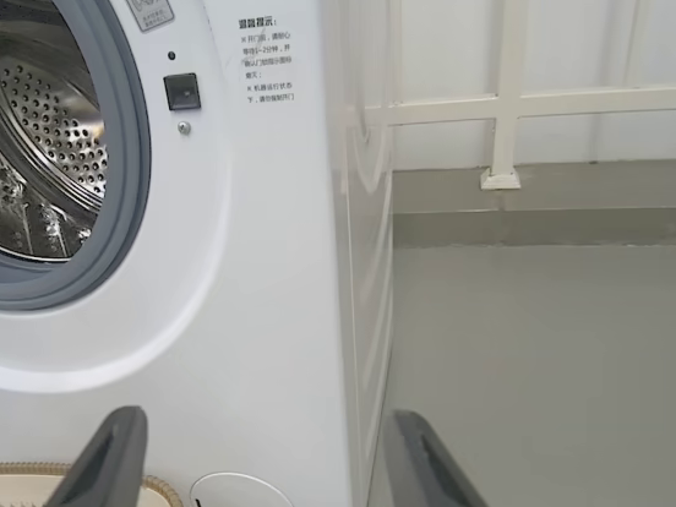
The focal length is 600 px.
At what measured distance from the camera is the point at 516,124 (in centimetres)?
123.3

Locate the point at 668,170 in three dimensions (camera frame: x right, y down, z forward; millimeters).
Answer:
(590, -144, 1212)

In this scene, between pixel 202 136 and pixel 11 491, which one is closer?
pixel 202 136

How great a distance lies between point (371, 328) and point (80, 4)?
14.83 inches

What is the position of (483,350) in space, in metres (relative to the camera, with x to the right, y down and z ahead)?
(0.202, 0.139, 0.883)

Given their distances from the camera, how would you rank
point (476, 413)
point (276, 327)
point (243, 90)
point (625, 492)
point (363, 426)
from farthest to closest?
point (476, 413), point (625, 492), point (363, 426), point (276, 327), point (243, 90)

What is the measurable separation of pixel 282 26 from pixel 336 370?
9.12 inches

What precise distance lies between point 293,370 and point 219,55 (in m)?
0.224

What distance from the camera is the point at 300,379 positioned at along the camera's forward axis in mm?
450

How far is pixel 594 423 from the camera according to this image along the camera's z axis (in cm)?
73.9

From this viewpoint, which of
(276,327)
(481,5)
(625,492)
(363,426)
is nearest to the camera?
(276,327)

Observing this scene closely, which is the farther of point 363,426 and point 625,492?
point 625,492

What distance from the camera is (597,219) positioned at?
3.651 ft

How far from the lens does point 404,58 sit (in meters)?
1.123

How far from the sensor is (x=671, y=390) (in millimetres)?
788

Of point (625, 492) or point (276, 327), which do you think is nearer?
point (276, 327)

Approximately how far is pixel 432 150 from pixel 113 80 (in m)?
0.906

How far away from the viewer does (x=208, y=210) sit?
0.412 meters

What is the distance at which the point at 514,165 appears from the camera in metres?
1.267

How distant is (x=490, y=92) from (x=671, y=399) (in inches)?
23.58

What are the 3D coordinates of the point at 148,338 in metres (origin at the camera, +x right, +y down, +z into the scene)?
(-0.153, 0.069, 0.473)

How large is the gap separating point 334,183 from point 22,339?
32.2 centimetres

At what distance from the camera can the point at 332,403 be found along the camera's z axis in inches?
17.95
